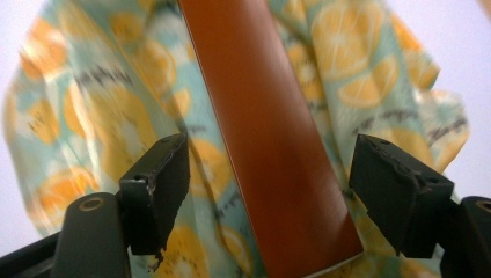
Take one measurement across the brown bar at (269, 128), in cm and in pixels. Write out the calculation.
Physical size ≈ 4.7 cm
Edges: (226, 144), (310, 113)
Size in the image = √((310 − 226)² + (144 − 113)²) = 90 px
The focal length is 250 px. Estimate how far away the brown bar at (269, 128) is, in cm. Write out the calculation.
Distance = focal length × physical size ÷ size in the image = 250 × 4.7 ÷ 90 = 13.1 cm
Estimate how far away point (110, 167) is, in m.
0.096
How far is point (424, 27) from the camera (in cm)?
24.3
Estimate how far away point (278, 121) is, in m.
0.131
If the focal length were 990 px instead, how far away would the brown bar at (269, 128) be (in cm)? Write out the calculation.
Distance = focal length × physical size ÷ size in the image = 990 × 4.7 ÷ 90 = 51.7 cm
